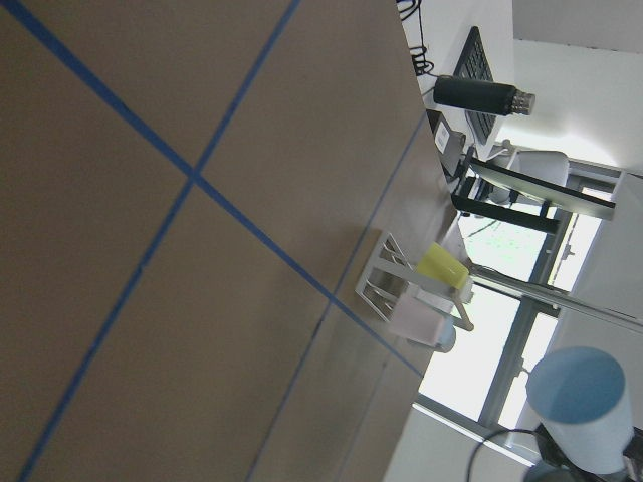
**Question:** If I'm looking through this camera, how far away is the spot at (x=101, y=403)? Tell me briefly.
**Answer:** Looking through the camera, the spot at (x=101, y=403) is about 18 in away.

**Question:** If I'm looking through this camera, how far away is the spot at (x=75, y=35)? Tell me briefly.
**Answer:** Looking through the camera, the spot at (x=75, y=35) is about 13 in away.

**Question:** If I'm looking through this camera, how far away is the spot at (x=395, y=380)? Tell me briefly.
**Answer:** Looking through the camera, the spot at (x=395, y=380) is about 44 in away.

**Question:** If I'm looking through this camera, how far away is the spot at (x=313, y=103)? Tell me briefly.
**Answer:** Looking through the camera, the spot at (x=313, y=103) is about 23 in away.

